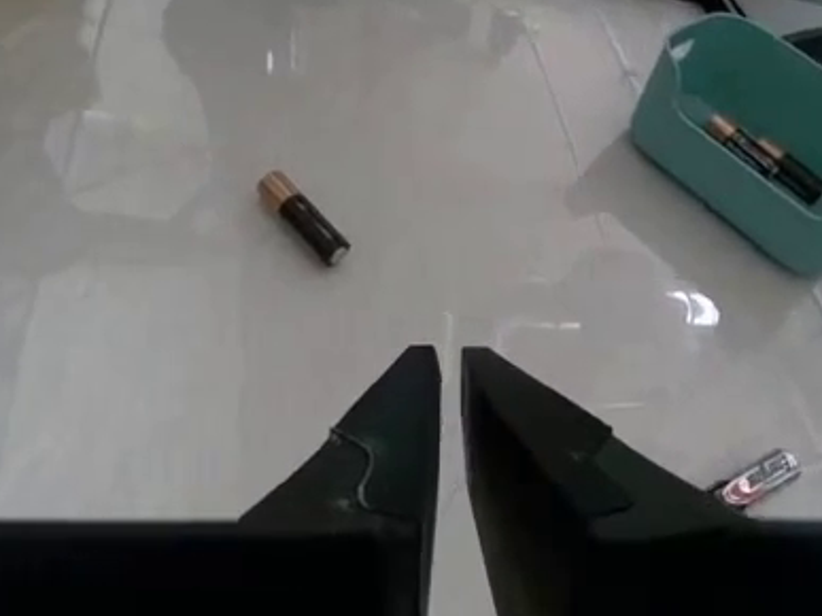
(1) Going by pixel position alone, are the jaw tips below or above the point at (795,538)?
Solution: above
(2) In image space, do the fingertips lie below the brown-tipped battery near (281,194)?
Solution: yes
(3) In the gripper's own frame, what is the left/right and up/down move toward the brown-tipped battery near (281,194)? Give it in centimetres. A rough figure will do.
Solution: 5 centimetres left; 2 centimetres down
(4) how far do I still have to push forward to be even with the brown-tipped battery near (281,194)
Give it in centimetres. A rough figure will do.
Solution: ~19 centimetres
